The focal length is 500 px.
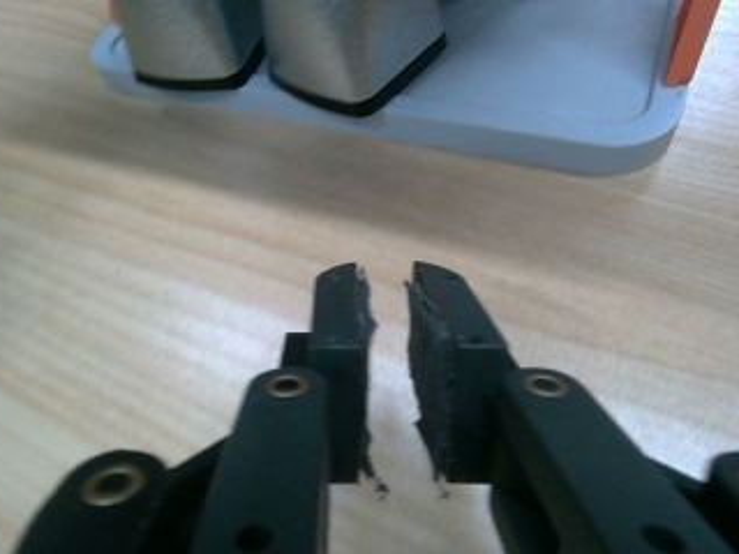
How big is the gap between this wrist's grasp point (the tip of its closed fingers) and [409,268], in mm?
41

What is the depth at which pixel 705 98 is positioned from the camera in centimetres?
17.0

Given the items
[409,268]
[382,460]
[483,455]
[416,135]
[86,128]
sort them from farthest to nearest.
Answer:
[86,128] → [416,135] → [409,268] → [382,460] → [483,455]

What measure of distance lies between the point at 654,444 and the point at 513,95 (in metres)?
0.113

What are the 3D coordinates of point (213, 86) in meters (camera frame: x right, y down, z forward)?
(-0.060, -0.073, 0.189)

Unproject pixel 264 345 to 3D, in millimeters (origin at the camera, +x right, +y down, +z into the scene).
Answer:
(-31, 20, 144)

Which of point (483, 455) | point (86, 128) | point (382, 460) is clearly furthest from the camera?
point (86, 128)

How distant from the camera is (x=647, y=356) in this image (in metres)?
0.128

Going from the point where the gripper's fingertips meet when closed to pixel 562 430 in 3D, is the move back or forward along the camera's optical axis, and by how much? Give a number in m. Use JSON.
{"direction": "back", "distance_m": 0.049}

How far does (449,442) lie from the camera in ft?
0.255

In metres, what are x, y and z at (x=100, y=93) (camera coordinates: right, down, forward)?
(-0.124, -0.084, 0.222)

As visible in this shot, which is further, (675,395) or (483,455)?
(675,395)

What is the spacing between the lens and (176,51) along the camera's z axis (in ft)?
0.585

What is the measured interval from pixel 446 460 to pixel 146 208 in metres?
0.148

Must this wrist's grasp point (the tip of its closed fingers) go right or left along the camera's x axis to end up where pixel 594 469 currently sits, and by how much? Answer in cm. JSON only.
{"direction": "right", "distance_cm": 2.2}

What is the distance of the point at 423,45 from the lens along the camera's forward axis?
17.5cm

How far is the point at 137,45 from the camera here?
18.1 cm

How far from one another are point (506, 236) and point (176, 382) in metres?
0.106

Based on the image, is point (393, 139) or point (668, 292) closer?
point (668, 292)

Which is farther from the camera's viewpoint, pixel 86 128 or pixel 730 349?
pixel 86 128

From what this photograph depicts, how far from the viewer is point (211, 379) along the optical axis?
0.140 metres

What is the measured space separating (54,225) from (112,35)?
0.338 feet

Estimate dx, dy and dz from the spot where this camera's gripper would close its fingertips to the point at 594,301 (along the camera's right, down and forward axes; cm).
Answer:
(5.8, -0.2, 2.5)

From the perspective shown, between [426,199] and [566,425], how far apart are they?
0.357 ft

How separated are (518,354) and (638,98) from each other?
9.3cm

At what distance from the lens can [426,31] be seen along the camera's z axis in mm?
173

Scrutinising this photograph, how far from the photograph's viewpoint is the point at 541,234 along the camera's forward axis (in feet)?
0.495
